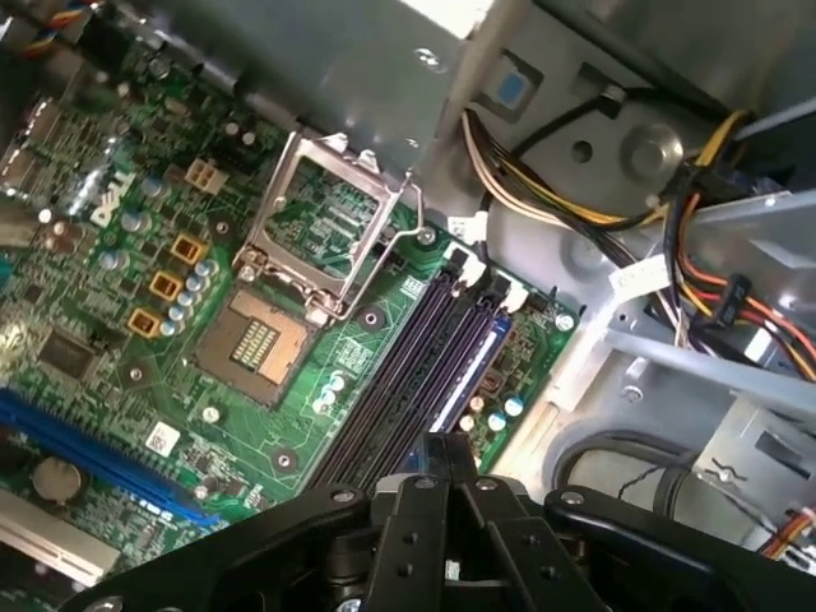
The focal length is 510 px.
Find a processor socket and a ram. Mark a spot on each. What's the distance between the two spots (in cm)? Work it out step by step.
Processor socket: pixel (262, 337), depth ≈ 22.1 cm
Ram: pixel (464, 366), depth ≈ 21.9 cm
Difference across the image ≈ 8.9 cm
Depth difference = 22.1 − 21.9 = 0.2 cm
Straight-line distance = √(difference across the image² + depth difference²) = √(8.9² + 0.2²) = 8.9 cm
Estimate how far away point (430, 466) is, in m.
0.135
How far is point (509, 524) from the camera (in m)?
0.095
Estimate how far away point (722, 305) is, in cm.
20.1
